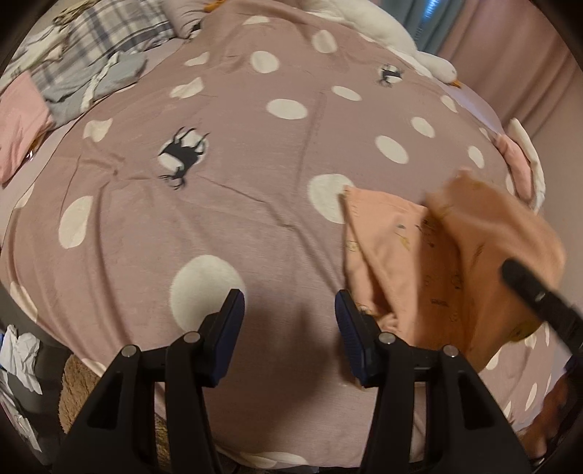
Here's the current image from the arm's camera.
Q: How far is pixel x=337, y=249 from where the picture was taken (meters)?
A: 0.223 m.
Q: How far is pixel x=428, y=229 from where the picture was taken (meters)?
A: 0.261 m.
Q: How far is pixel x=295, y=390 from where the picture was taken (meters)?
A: 0.153 m.
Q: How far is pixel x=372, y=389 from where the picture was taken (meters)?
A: 0.162 m.
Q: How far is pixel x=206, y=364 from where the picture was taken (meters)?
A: 0.067 m.
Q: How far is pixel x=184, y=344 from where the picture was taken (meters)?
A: 0.071 m.
